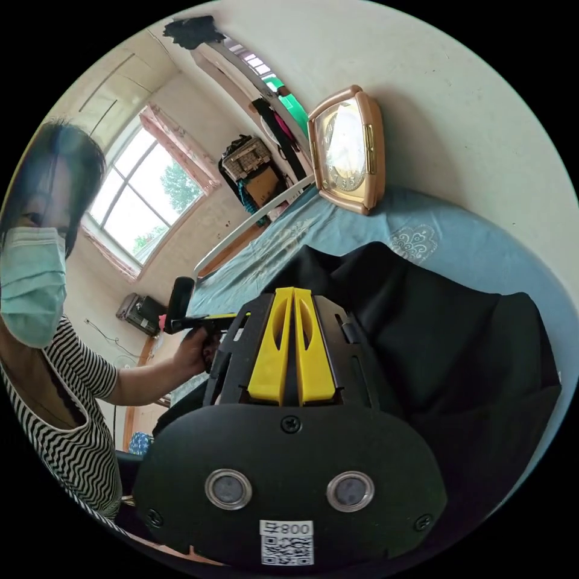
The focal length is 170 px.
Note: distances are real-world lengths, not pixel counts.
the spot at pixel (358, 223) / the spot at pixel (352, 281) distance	27.8 cm.
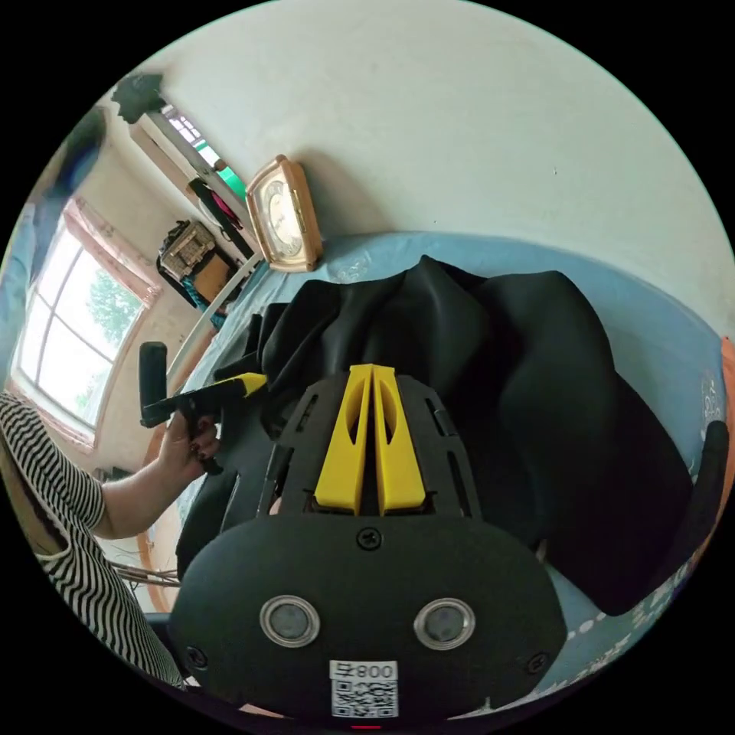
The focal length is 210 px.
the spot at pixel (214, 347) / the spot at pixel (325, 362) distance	72.7 cm.
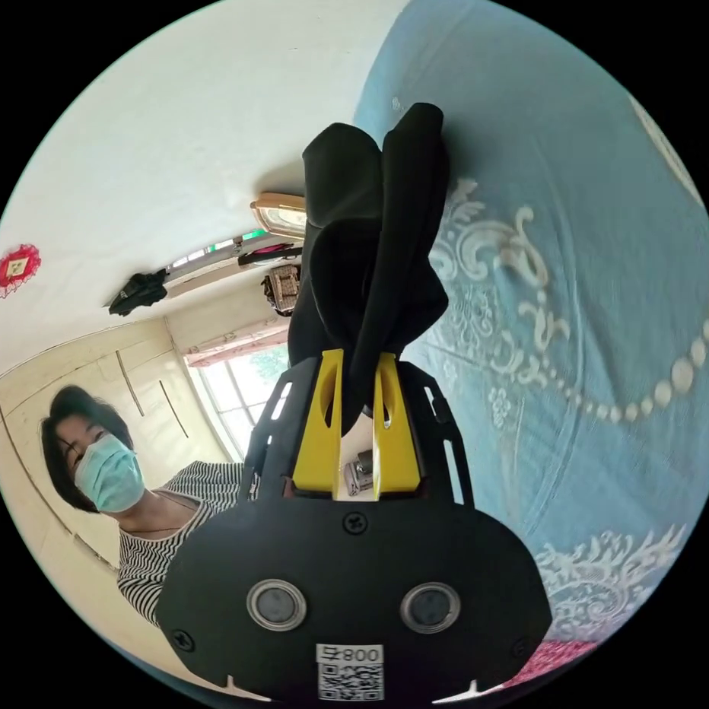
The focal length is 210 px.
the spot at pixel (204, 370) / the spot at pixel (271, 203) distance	384.2 cm.
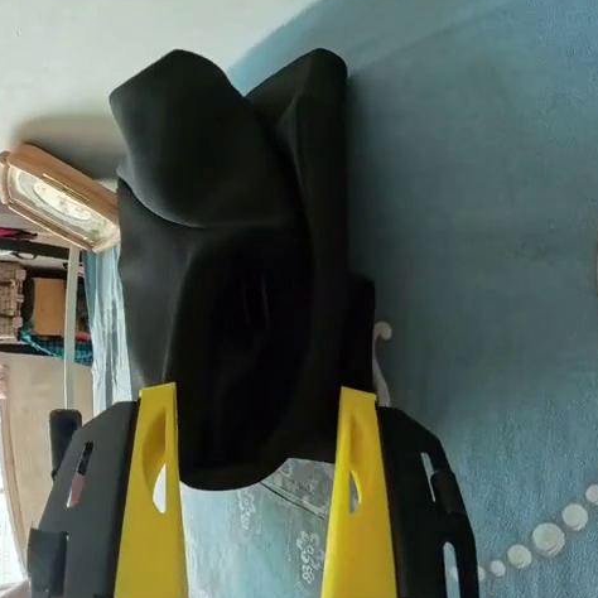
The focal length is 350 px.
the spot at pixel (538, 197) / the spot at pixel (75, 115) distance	79.1 cm.
